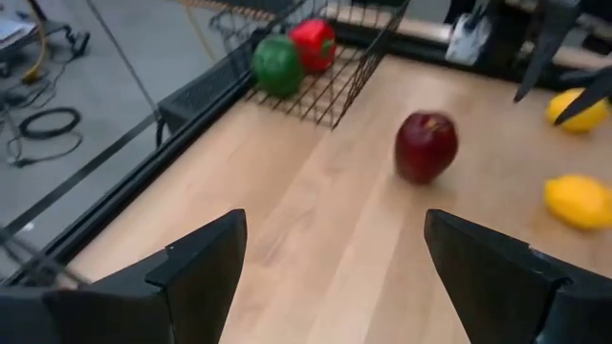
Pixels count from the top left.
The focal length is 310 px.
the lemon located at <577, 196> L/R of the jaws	right
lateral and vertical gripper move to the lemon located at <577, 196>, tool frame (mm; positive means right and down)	[274, 76]
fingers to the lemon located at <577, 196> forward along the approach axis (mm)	202
